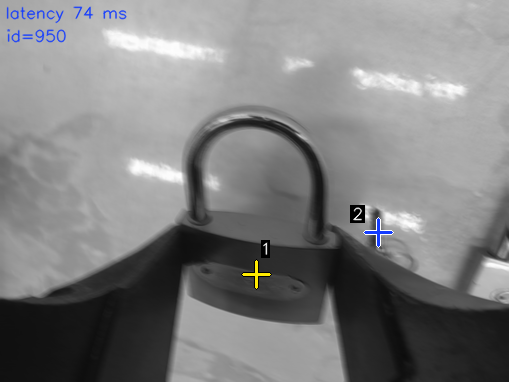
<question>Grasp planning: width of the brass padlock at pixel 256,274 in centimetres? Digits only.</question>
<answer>5.3</answer>
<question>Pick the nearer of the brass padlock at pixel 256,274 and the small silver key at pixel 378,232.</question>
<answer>brass padlock</answer>
